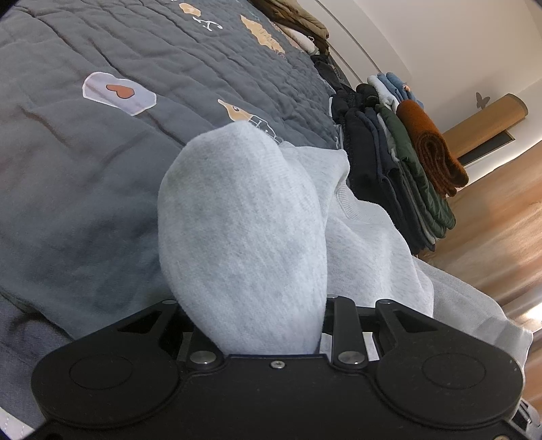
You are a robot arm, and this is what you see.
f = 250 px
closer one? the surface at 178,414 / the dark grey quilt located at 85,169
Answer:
The surface at 178,414
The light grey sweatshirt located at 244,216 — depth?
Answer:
77 millimetres
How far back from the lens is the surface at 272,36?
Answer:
766 millimetres
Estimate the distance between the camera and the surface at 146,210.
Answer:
138 millimetres
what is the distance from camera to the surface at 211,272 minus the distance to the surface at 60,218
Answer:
-21 millimetres
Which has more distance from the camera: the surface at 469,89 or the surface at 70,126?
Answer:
The surface at 469,89
